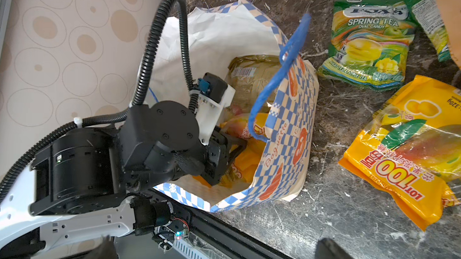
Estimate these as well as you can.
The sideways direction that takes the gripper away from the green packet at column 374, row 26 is left.
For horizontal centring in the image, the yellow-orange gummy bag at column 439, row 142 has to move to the left.
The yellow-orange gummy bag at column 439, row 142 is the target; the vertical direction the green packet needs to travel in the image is down.
